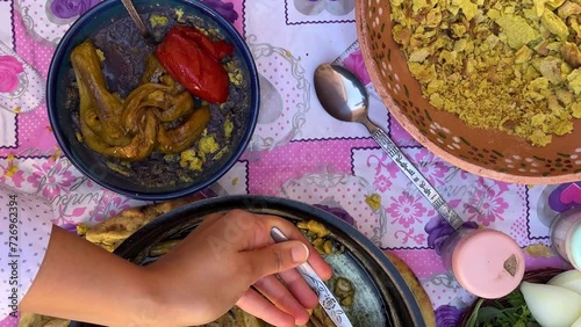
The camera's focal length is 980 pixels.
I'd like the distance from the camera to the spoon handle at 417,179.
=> 33.5 in.
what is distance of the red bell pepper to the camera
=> 31.8 in.
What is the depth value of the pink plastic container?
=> 31.9 in.
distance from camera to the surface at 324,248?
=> 32.1 in.
